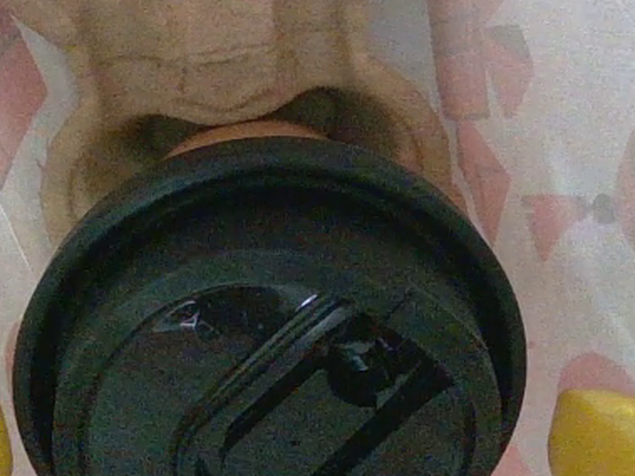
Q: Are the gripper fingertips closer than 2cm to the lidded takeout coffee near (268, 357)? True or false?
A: True
